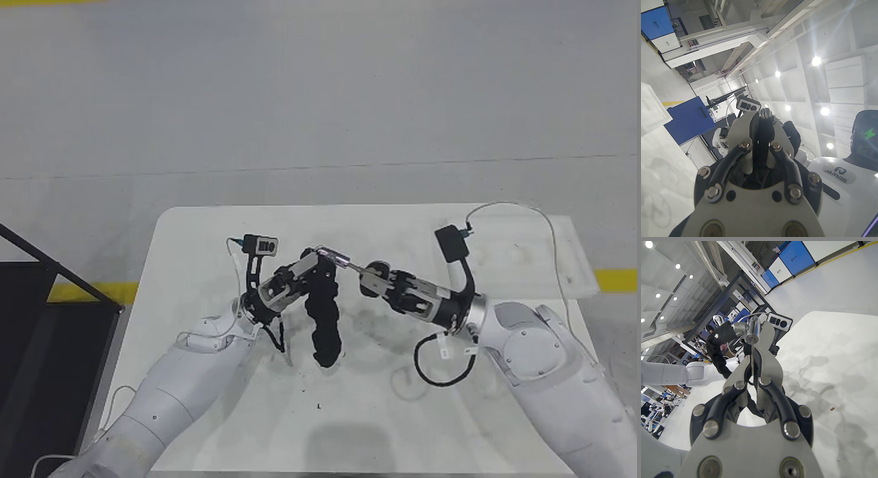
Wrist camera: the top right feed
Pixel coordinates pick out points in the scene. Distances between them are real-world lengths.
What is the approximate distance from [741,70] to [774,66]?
10.514 ft

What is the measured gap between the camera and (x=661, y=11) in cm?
226.7

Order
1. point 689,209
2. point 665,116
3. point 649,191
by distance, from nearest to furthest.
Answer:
point 649,191, point 689,209, point 665,116

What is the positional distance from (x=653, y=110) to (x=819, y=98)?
13.591ft

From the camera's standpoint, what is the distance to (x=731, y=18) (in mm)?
4344

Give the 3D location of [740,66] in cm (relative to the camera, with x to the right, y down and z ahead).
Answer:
(-110.9, -307.8, 630.4)

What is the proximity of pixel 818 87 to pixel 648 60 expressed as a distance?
16.287 feet

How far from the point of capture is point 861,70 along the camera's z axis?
8.059 ft

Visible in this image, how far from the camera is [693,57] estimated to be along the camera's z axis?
164.22 inches

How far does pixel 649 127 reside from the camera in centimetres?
32.3

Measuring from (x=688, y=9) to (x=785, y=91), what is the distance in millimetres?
5471

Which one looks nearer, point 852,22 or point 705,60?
point 852,22

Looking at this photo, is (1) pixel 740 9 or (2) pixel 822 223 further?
(1) pixel 740 9

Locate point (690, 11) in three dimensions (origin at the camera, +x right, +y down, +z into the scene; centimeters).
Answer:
(-295.0, -461.6, 415.1)

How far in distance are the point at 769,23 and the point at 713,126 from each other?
15.058ft

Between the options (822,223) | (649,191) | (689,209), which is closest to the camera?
(649,191)

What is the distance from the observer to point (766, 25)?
3.927m

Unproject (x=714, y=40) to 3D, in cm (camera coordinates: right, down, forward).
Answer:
(-169.0, -294.3, 386.1)

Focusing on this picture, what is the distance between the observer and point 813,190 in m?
0.066

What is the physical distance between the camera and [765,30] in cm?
392.4

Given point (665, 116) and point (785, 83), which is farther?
point (785, 83)

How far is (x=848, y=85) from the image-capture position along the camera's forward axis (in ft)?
9.255

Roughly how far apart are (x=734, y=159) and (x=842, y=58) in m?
3.687
